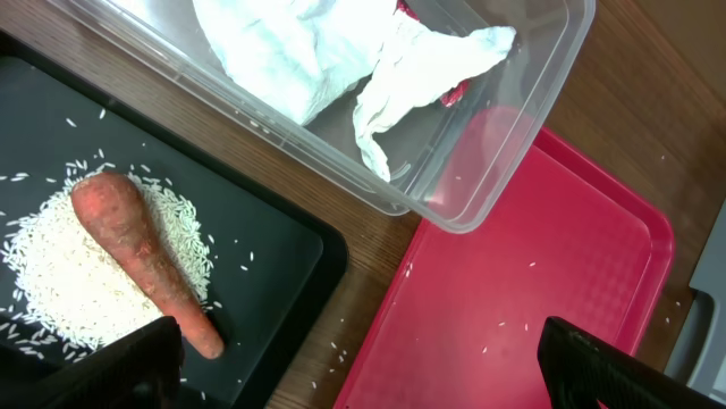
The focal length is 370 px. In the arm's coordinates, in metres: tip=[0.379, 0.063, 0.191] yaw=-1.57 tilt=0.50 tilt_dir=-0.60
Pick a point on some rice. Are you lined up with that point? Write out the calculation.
Rice: at (82, 293)
Spot straight below the gripper: (285, 236)
Offset right in the image ≈ -0.135 m
Offset up in the image ≈ -0.034 m
Image right, in the arm's axes = (cos(yaw), sin(yaw)) = (cos(-1.57), sin(-1.57)) = (0.001, -1.000)
Image up, in the arm's axes = (-sin(yaw), cos(yaw)) = (1.000, 0.001)
Move = offset right × image right + offset up × image up = -0.135 × (0.001, -1.000) + (-0.034) × (1.000, 0.001) = (-0.034, 0.135) m
Goal = tip + move = (0.379, 0.063) + (-0.034, 0.135) = (0.345, 0.198) m
Distance to move = √((-0.034)² + 0.135²) = 0.139 m
Lined up (within 0.02 m)? 0.139 ≥ 0.02, so no
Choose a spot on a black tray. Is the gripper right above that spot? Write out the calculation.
Black tray: at (273, 295)
Spot straight below the gripper: (285, 236)
Offset right in the image ≈ -0.008 m
Offset up in the image ≈ -0.046 m
Image right, in the arm's axes = (cos(yaw), sin(yaw)) = (cos(-1.57), sin(-1.57)) = (0.001, -1.000)
Image up, in the arm's axes = (-sin(yaw), cos(yaw)) = (1.000, 0.001)
Move = offset right × image right + offset up × image up = -0.008 × (0.001, -1.000) + (-0.046) × (1.000, 0.001) = (-0.046, 0.008) m
Goal = tip + move = (0.379, 0.063) + (-0.046, 0.008) = (0.333, 0.071) m
Distance to move = √((-0.046)² + 0.008²) = 0.047 m
Lined up (within 0.02 m)? 0.047 ≥ 0.02, so no
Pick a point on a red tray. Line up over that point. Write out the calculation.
Red tray: at (565, 256)
Spot straight below the gripper: (285, 236)
Offset right in the image ≈ 0.280 m
Offset up in the image ≈ -0.027 m
Image right, in the arm's axes = (cos(yaw), sin(yaw)) = (cos(-1.57), sin(-1.57)) = (0.001, -1.000)
Image up, in the arm's axes = (-sin(yaw), cos(yaw)) = (1.000, 0.001)
Move = offset right × image right + offset up × image up = 0.280 × (0.001, -1.000) + (-0.027) × (1.000, 0.001) = (-0.027, -0.280) m
Goal = tip + move = (0.379, 0.063) + (-0.027, -0.280) = (0.352, -0.217) m
Distance to move = √((-0.027)² + (-0.280)²) = 0.281 m
Lined up to begin with (within 0.02 m)? 0.281 ≥ 0.02, so no
